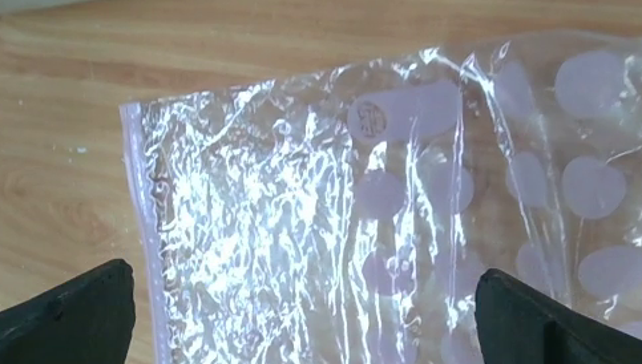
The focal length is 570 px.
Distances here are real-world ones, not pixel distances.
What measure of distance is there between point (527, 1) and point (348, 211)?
13.5cm

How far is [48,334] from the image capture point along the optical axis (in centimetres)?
10.2

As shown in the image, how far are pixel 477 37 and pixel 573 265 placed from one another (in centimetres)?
11.7

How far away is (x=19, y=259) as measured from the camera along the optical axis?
41.8 cm

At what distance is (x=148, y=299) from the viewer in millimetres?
367

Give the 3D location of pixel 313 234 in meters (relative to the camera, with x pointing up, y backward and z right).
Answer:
(-0.029, -0.316, -0.004)

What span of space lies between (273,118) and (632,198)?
18.6 cm

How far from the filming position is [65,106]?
39.6 cm

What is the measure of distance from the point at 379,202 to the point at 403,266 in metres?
0.035

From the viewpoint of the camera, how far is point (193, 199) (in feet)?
1.148

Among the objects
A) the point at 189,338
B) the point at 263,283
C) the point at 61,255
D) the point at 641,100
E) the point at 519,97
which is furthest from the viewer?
the point at 61,255

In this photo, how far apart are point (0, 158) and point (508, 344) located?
41.8cm

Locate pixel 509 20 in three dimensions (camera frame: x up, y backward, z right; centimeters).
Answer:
(7.6, -27.1, 8.9)

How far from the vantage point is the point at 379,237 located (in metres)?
0.299

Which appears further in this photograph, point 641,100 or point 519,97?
point 519,97

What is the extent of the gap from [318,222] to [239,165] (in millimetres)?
60

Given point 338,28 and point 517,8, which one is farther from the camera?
point 338,28

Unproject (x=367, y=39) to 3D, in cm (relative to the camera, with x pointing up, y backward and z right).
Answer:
(7.4, -30.1, 2.4)

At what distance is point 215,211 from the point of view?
34.3 centimetres

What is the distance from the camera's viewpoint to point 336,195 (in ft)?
1.014

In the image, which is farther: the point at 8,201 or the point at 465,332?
the point at 8,201

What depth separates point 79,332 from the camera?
11.4cm

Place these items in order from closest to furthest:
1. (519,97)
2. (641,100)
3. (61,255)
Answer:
1. (641,100)
2. (519,97)
3. (61,255)
